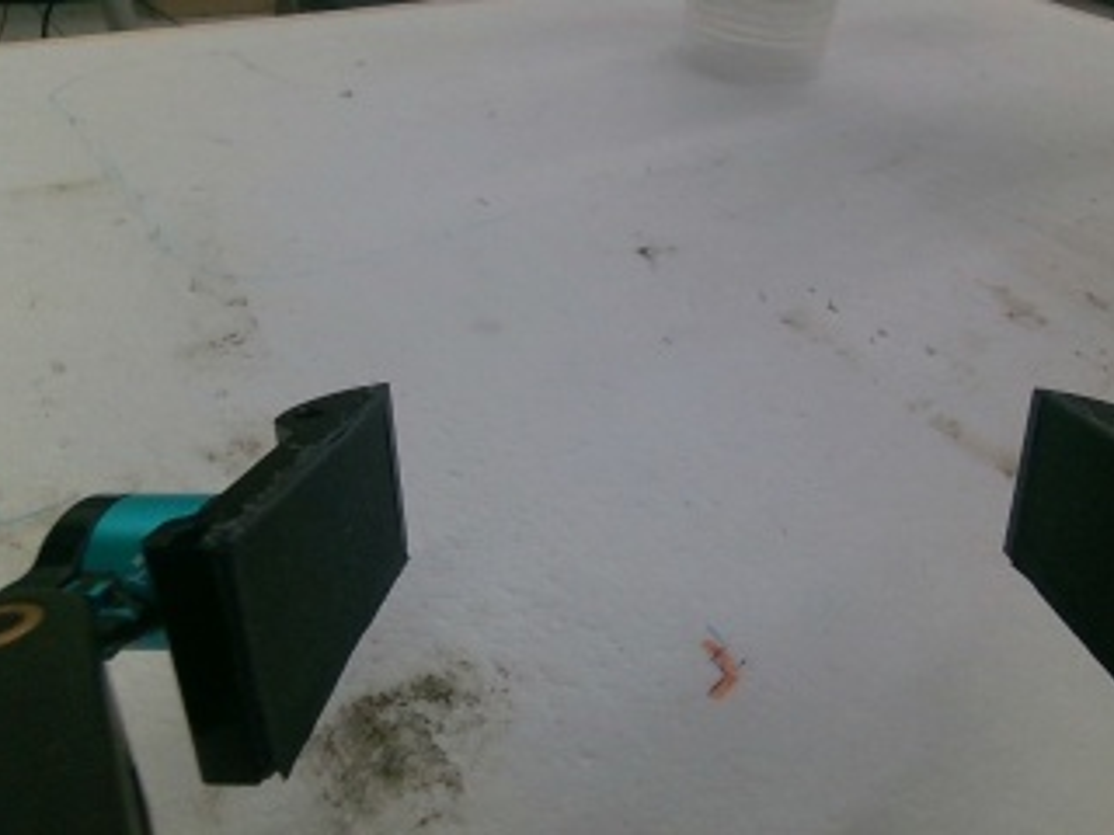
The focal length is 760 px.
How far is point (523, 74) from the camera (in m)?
0.345
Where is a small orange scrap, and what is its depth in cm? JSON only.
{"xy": [722, 655], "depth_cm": 13.5}
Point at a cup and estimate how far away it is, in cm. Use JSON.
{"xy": [757, 40], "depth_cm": 34.0}
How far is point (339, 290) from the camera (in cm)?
20.5
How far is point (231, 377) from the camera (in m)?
0.175
